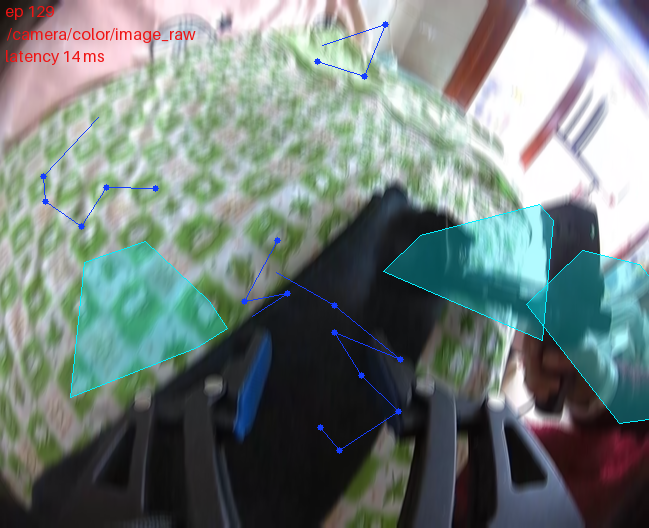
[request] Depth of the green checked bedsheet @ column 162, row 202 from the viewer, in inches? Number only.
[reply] 7.7
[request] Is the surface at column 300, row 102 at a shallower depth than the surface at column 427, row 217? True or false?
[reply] False.
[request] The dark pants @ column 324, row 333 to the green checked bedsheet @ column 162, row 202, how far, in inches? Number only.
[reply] 7.4
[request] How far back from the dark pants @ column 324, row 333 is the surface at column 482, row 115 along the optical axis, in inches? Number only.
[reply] 56.1
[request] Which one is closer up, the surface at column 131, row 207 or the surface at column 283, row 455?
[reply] surface at column 283, row 455
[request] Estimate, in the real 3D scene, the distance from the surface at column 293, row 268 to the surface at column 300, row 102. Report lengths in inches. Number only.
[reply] 11.2
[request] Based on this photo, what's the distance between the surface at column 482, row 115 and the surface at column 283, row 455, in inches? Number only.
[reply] 103.6
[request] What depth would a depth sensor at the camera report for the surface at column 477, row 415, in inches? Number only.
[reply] 2.4
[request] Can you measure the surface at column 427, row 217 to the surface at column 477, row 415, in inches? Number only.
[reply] 6.9
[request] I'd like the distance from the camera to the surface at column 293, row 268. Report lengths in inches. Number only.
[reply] 7.7
